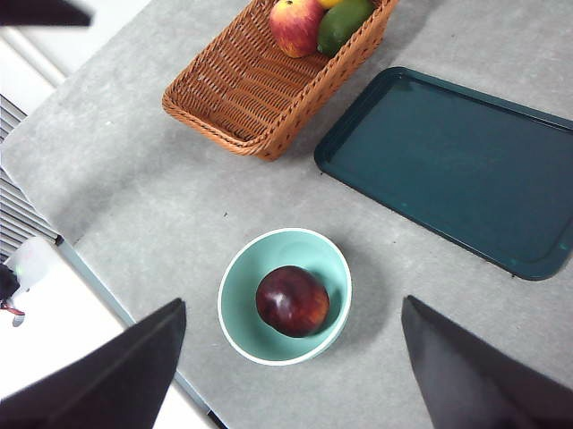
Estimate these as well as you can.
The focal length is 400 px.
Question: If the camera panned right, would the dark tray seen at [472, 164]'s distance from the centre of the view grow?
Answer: no

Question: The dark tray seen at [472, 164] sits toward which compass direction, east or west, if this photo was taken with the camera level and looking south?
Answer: west

